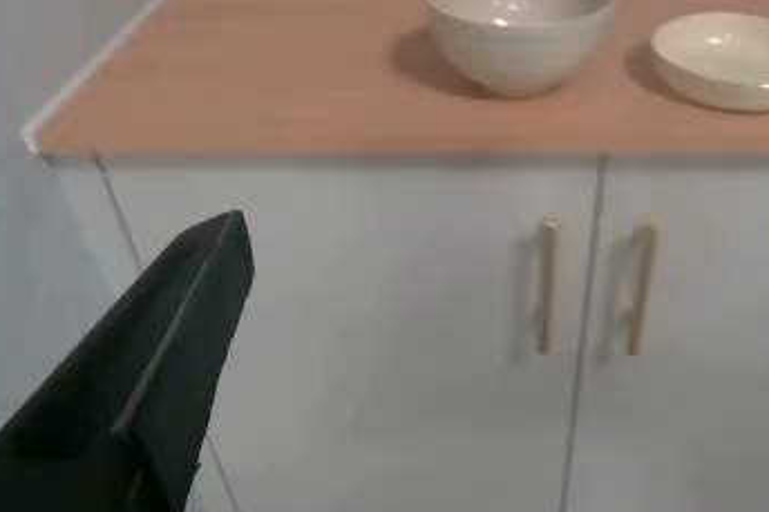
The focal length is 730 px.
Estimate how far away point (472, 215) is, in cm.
56.2
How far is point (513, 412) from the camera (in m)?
0.716
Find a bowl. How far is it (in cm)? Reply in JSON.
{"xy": [528, 43], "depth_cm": 48.9}
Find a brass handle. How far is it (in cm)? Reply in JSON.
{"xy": [647, 233], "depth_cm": 56.8}
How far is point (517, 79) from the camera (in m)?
0.523
